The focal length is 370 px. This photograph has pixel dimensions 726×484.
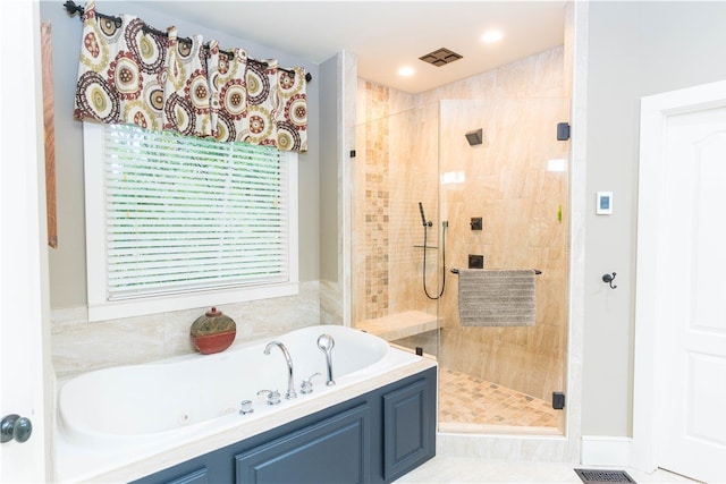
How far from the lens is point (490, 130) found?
274 centimetres

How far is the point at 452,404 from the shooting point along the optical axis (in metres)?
2.65

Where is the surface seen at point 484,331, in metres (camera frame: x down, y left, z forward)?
(0.73, -0.99, 3.03)

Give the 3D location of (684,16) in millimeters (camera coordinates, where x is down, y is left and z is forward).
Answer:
(-1199, -1708, 1981)

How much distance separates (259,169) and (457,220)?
1.54 meters

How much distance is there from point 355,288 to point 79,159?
1973 millimetres

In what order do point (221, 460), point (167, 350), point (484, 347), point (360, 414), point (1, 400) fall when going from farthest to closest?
point (484, 347), point (167, 350), point (360, 414), point (221, 460), point (1, 400)

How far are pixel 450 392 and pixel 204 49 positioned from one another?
295 centimetres

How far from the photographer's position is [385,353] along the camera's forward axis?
7.95 feet

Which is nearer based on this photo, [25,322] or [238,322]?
[25,322]

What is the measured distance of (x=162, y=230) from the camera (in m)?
2.34

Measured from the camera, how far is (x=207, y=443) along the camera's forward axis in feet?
4.85

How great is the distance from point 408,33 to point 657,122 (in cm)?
162

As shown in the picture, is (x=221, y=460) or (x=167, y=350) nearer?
(x=221, y=460)

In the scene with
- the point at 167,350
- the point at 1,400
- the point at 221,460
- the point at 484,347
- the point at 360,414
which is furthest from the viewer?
the point at 484,347

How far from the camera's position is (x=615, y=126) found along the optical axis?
2.15 m

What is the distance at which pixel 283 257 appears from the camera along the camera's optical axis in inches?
115

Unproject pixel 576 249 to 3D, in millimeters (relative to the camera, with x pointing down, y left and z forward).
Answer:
(47, -1261, 2201)

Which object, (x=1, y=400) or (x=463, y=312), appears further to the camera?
(x=463, y=312)

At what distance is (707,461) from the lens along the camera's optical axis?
6.74 feet

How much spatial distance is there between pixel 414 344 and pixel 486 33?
225 centimetres

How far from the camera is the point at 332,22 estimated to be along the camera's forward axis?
2430mm

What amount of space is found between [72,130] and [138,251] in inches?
29.1
